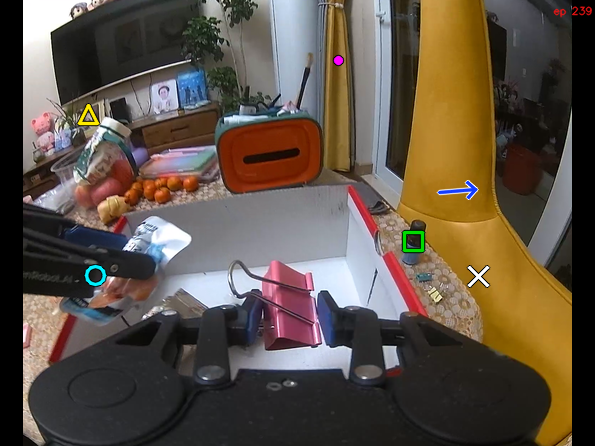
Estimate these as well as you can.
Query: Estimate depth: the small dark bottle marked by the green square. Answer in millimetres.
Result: 316
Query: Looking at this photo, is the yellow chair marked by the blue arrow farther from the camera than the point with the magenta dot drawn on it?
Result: no
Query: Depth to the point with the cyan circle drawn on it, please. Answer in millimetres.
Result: 107
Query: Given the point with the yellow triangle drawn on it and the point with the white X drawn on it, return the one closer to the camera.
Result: point with the white X drawn on it
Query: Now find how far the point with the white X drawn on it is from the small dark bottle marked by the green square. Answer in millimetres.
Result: 148
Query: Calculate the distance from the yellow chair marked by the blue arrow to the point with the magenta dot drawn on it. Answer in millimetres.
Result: 1257
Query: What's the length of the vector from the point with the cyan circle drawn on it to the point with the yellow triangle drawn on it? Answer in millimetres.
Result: 2165
